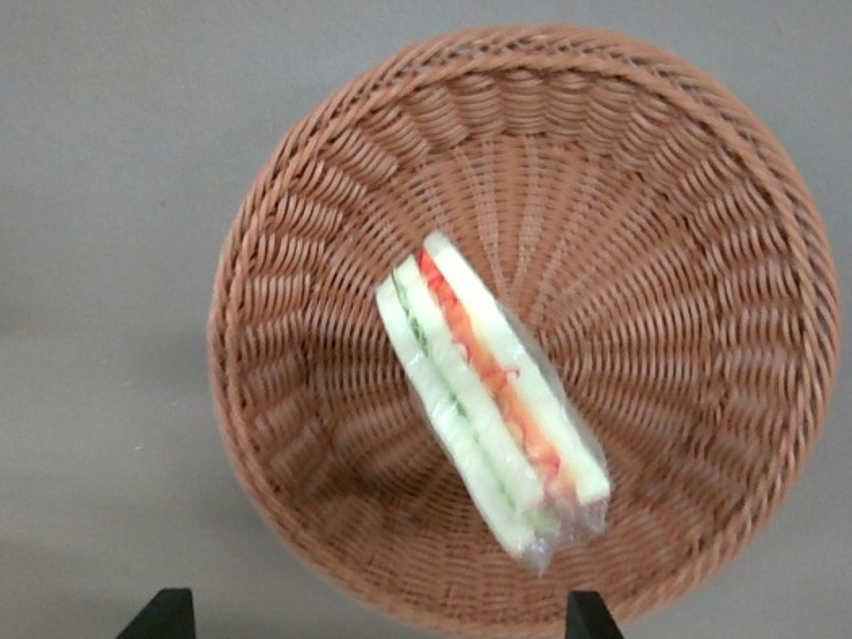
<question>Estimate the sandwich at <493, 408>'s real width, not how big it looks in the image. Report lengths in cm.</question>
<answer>5.4</answer>
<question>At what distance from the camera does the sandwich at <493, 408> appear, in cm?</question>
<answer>25.6</answer>
